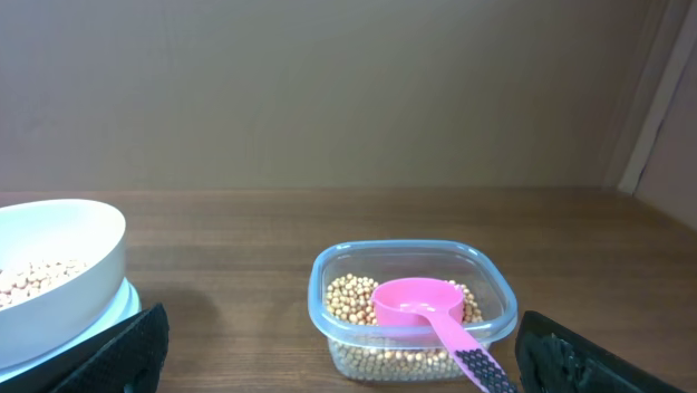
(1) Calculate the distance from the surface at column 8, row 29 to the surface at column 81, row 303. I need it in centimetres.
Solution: Approximately 48.7 cm.
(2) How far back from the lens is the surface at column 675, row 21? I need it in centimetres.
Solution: Approximately 55.7 cm.
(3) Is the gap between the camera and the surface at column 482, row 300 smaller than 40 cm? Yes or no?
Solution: Yes.
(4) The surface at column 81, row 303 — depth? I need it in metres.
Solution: Approximately 0.258 m.
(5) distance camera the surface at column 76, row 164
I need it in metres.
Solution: Approximately 0.589 m.
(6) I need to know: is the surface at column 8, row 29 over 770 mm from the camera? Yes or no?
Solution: No.
